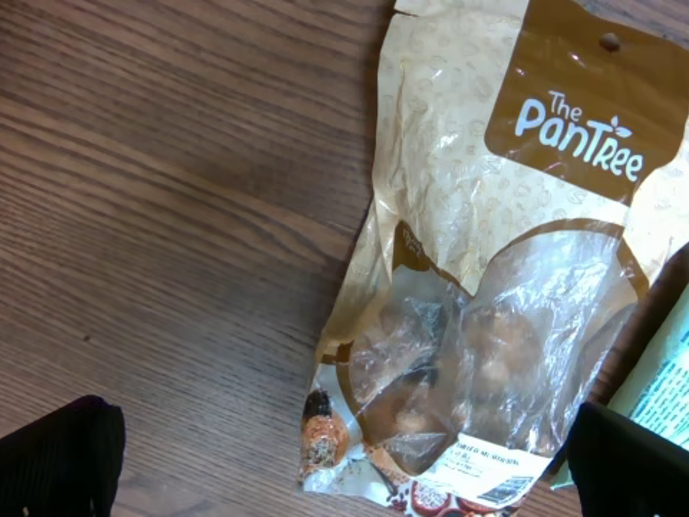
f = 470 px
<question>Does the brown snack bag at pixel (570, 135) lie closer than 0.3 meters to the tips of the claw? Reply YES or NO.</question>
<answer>YES</answer>
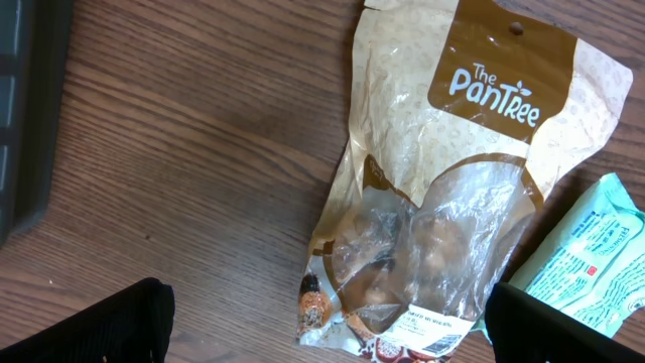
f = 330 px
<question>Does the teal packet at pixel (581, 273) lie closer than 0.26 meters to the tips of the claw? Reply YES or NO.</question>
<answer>YES</answer>
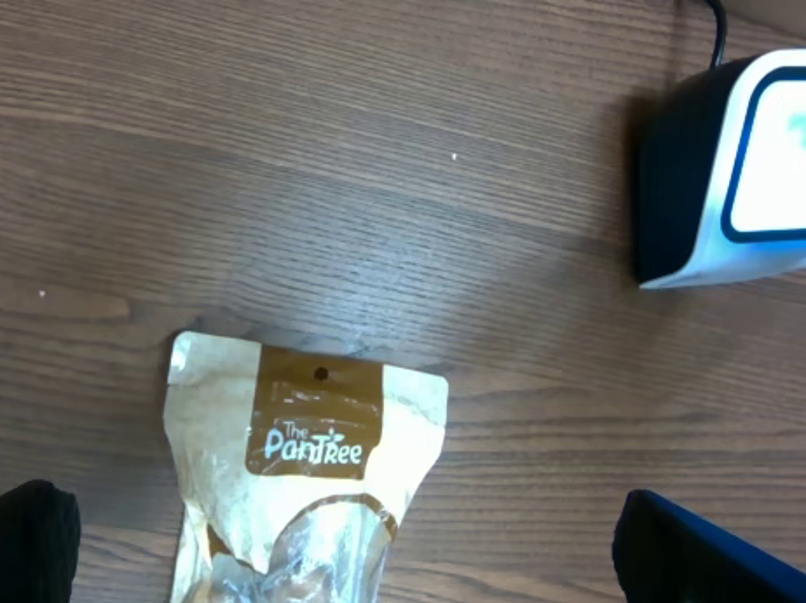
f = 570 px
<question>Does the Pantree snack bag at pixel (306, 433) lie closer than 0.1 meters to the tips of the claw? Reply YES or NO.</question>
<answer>NO</answer>
